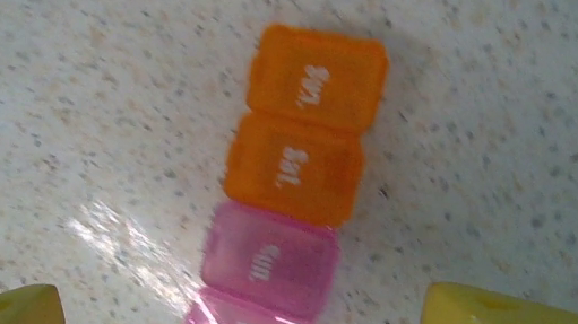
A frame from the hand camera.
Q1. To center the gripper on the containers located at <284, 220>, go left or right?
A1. right

